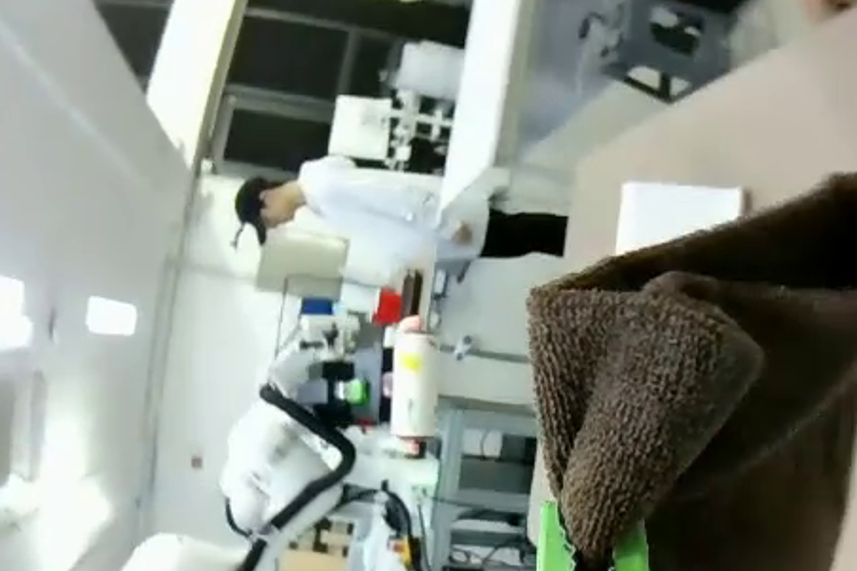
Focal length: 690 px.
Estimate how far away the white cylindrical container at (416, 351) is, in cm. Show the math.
Physical span ~ 10.1 cm
Edge pixels: (414, 332), (414, 437)
Apparent span = 437 - 332 = 105 px
Distance = focal length * physical span / apparent span = 690 * 10.1 / 105 = 66.4 cm
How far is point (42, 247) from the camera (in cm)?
283.6
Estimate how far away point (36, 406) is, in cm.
297.4
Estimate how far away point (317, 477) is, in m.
0.826
